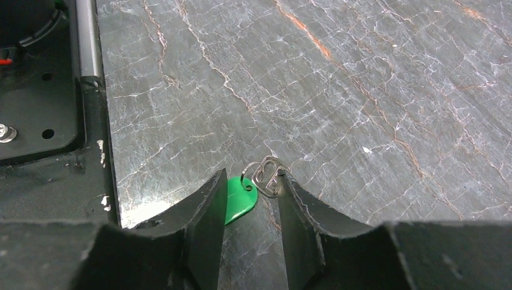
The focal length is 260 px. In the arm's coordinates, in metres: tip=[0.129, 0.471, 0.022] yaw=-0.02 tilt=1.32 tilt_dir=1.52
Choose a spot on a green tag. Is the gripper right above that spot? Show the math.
Green tag: pixel (242, 197)
Spot straight below the gripper: (249, 180)
Error right in the picture ≈ -0.004 m
Error up in the picture ≈ -0.010 m
Picture right, in the arm's axes = (cos(yaw), sin(yaw)) = (cos(-0.02), sin(-0.02)) = (1.000, -0.020)
Picture up, in the arm's axes = (-sin(yaw), cos(yaw)) = (0.020, 1.000)
Move = error right * picture right + error up * picture up = -0.004 * (1.000, -0.020) + (-0.010) * (0.020, 1.000) = (-0.004, -0.010) m
Target = tip + move = (0.129, 0.471) + (-0.004, -0.010) = (0.125, 0.461) m
Length of the move = sqrt((-0.004)^2 + (-0.010)^2) = 0.011 m
Lined up (within 0.02 m)? 0.011 < 0.02, so yes
